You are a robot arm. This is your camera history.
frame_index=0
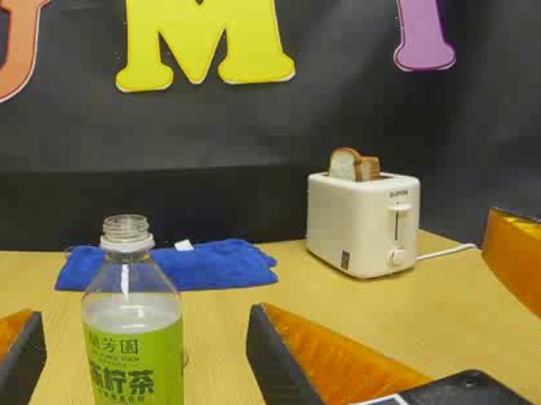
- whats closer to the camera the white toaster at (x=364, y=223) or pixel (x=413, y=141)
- The white toaster at (x=364, y=223)
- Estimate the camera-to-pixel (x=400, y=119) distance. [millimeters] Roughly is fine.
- Roughly 842 mm
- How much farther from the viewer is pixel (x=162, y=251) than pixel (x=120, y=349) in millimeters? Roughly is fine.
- Roughly 484 mm
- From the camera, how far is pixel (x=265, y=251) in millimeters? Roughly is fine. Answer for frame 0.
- Roughly 760 mm
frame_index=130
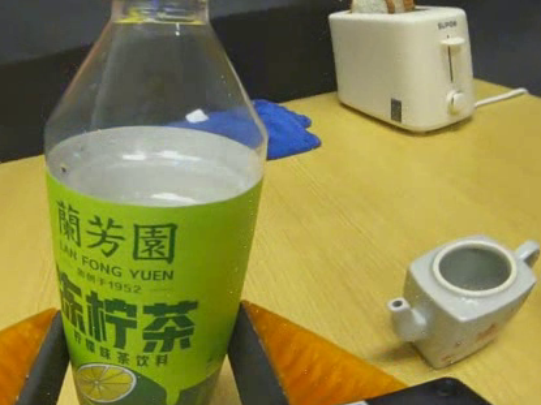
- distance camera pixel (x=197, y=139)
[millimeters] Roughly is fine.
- Roughly 92 mm
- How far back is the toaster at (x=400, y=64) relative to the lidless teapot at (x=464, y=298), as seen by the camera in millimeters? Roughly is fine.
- Roughly 277 mm
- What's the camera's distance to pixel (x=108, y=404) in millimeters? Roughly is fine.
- Roughly 122 mm
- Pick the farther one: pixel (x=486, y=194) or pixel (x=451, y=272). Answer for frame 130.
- Pixel (x=486, y=194)
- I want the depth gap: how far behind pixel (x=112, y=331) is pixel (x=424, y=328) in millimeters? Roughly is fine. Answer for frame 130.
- Roughly 90 mm
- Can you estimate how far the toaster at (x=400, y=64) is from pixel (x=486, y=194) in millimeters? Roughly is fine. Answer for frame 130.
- Roughly 206 mm
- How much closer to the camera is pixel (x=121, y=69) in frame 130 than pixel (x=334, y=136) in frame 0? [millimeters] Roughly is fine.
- 714 mm
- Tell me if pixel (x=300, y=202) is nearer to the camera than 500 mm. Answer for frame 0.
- No
